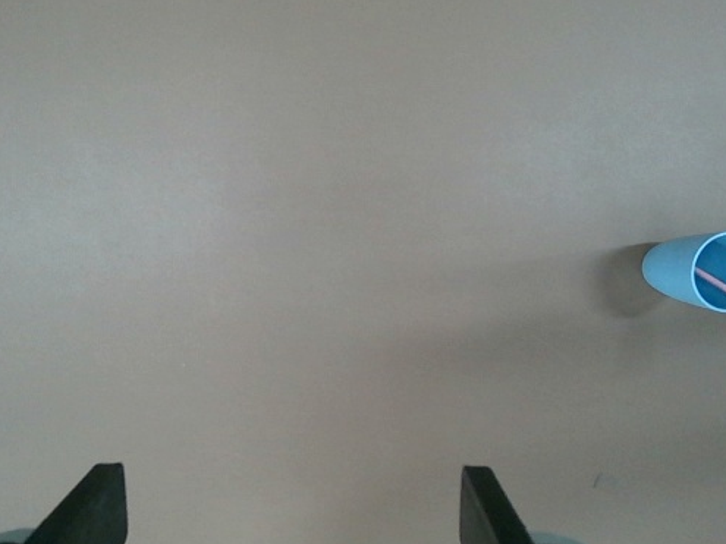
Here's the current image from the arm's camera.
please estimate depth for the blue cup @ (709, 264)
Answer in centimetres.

62.6 centimetres

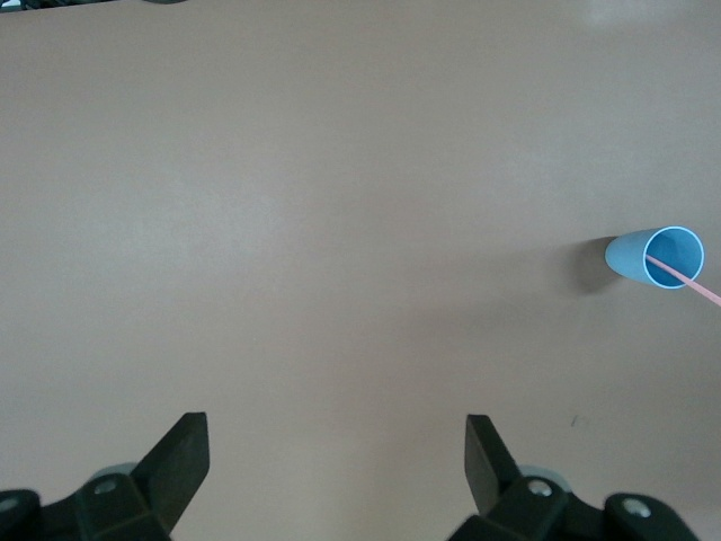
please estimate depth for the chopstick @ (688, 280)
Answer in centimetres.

51.7 centimetres

